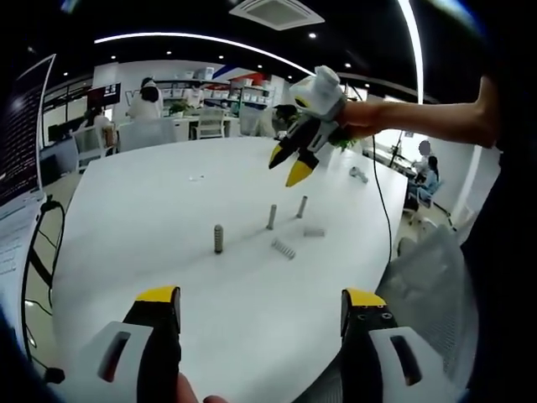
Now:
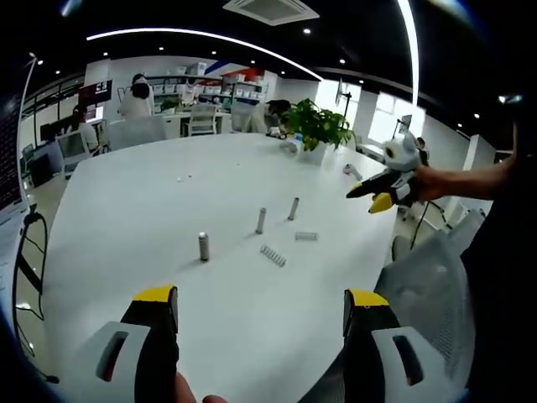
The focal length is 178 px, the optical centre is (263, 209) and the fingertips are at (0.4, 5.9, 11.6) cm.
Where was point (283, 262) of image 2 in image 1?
[293, 256]
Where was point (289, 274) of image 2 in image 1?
[296, 269]
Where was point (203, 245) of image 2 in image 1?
[218, 237]
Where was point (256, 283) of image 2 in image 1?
[267, 274]
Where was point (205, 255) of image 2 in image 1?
[218, 247]
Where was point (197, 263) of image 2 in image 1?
[210, 254]
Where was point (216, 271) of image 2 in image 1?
[228, 263]
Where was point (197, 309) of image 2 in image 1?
[209, 297]
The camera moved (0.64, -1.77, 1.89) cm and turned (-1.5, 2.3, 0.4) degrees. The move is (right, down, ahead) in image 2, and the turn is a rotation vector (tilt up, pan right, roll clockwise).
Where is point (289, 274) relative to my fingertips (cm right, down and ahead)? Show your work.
Same point in image 1: (296, 269)
Lens distortion: too large to triangulate
Depth: about 29.1 cm
Right of the camera: about 4.4 cm
Down from the camera: about 11.3 cm
From the fingertips = (right, down, depth) - fingertips = (4.4, 11.3, 29.1) - (0.4, 5.9, 11.6) = (4.0, 5.4, 17.5) cm
Between the fingers? no
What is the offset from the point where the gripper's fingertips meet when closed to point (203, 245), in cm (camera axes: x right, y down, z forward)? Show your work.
Same point in image 1: (218, 237)
Lens distortion: too large to triangulate
Depth: about 26.3 cm
Right of the camera: about -9.5 cm
Down from the camera: about 5.6 cm
From the fingertips = (right, down, depth) - fingertips = (-9.5, 5.6, 26.3) - (0.4, 5.9, 11.6) = (-9.9, -0.3, 14.7) cm
Between the fingers? no
